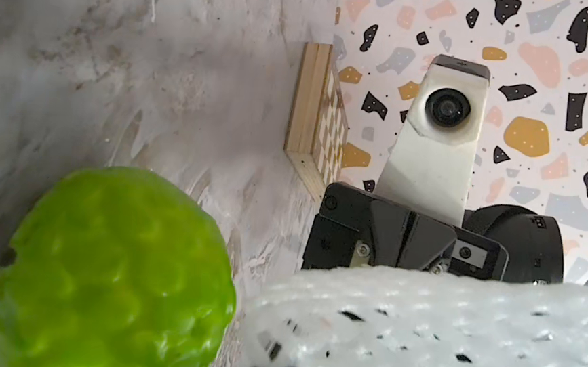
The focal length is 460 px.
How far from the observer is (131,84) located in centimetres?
19.8

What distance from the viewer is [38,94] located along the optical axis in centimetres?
14.8

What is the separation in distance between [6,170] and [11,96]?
0.022 metres

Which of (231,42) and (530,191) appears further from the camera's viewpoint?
(530,191)

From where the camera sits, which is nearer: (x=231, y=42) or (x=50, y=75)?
(x=50, y=75)

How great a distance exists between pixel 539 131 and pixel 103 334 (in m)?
0.694

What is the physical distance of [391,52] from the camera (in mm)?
691

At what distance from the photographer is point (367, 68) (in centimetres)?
70.2

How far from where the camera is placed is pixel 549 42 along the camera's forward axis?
64.8 cm

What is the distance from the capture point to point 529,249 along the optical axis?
11.88 inches

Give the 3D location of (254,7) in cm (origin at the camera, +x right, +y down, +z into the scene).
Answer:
(-2.9, -12.3, 32.6)

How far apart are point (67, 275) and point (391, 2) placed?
65.7 cm

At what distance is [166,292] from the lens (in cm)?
12.9

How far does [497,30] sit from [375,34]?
175 millimetres

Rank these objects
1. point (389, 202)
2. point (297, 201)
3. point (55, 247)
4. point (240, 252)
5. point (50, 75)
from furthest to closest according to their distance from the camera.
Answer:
1. point (297, 201)
2. point (240, 252)
3. point (389, 202)
4. point (50, 75)
5. point (55, 247)

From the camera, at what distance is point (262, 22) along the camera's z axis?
34.7 centimetres

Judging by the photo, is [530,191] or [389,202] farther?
[530,191]

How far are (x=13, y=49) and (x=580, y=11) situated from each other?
72.2 centimetres

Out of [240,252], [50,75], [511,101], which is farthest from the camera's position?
[511,101]

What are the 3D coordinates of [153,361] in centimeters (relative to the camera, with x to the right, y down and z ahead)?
(-3.9, 4.5, 12.9)

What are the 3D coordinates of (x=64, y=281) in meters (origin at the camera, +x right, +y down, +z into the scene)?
(-0.060, 0.023, 0.121)

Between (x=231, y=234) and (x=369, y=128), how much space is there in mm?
419

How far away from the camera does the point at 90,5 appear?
16.4cm
